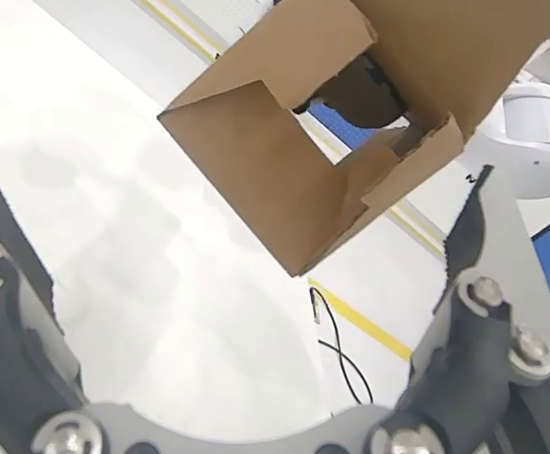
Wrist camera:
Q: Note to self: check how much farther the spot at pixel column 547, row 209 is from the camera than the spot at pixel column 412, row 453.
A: About 142.6 inches.
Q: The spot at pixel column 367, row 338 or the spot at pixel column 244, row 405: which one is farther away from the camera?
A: The spot at pixel column 367, row 338.
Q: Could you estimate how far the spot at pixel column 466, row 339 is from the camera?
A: About 3.2 inches.
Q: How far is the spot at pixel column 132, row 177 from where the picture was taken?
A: About 17.9 inches.
